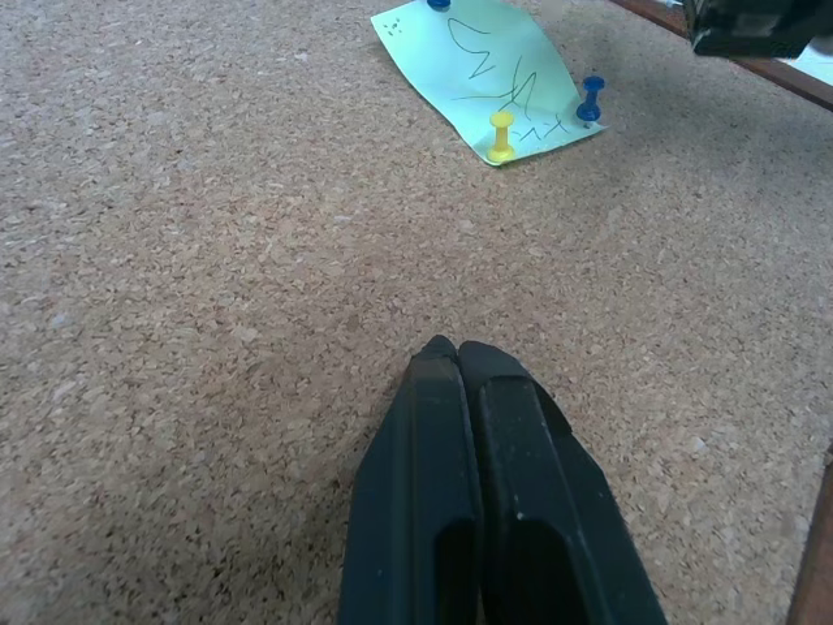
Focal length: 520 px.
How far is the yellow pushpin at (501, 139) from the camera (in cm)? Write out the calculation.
Actual size ≈ 1.4 cm
Opposite edges: (501, 111), (501, 162)
Size in the image = 162 − 111 = 51 px
Depth = focal length × actual size / size in the image = 520 × 1.4 / 51 = 14.3 cm
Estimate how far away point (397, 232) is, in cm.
12.7
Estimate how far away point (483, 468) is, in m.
0.065
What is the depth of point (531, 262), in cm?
12.9
